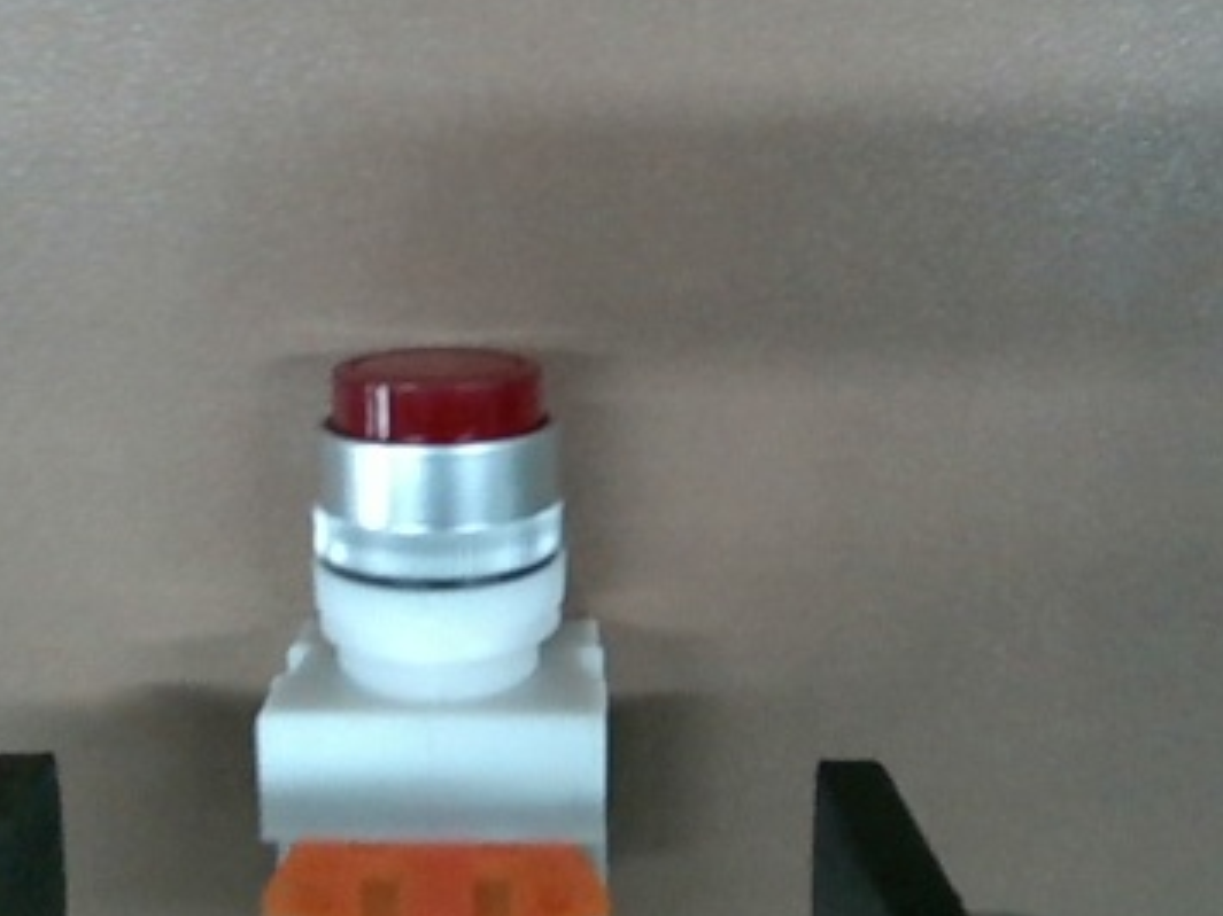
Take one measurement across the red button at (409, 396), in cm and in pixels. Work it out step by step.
Actual size ≈ 2.3 cm
Opposite edges: (332, 396), (542, 396)
Size in the image = 542 - 332 = 210 px
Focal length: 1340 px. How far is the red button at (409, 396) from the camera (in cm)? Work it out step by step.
Distance from the camera = focal length * actual size / size in the image = 1340 * 2.3 / 210 = 14.7 cm
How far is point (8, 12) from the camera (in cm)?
15.4
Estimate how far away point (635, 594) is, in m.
0.17
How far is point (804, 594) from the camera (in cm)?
16.7
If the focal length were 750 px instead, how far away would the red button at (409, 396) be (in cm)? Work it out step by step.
Distance from the camera = focal length * actual size / size in the image = 750 * 2.3 / 210 = 8.2 cm
